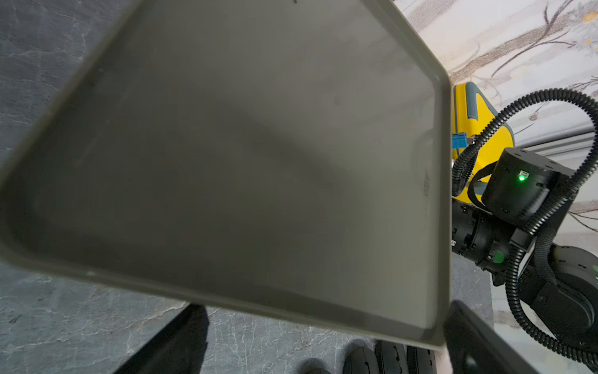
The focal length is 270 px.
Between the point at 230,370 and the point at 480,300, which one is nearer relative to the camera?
the point at 230,370

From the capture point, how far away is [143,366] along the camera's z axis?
2.84 inches

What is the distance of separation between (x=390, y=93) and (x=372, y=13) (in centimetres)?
5.1

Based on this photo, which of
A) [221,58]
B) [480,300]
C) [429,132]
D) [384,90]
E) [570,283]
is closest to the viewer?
[221,58]

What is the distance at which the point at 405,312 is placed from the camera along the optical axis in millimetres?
148

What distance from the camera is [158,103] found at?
9.4 cm

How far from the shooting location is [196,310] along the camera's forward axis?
95mm

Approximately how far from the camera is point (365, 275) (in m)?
0.14

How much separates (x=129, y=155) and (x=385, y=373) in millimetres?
436

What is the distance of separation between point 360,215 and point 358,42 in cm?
9.8

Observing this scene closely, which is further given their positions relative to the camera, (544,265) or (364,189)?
(544,265)

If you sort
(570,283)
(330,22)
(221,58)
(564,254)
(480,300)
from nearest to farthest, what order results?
(221,58), (330,22), (570,283), (564,254), (480,300)

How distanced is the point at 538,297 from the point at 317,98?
0.27 meters

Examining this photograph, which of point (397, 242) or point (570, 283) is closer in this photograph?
point (397, 242)

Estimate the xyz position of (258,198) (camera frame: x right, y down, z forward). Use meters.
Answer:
(-0.016, 0.004, 0.111)

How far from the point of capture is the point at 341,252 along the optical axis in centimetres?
13.0

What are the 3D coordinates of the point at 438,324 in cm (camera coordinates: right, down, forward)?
(8.3, 7.6, 15.8)

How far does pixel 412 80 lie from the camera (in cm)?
18.2

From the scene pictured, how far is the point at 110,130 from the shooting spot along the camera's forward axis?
0.09 meters

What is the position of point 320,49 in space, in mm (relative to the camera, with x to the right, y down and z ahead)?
(12, -69, 137)

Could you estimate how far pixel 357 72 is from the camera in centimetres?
15.1

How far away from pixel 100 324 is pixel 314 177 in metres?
0.23

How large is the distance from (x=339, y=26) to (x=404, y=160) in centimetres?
8.6
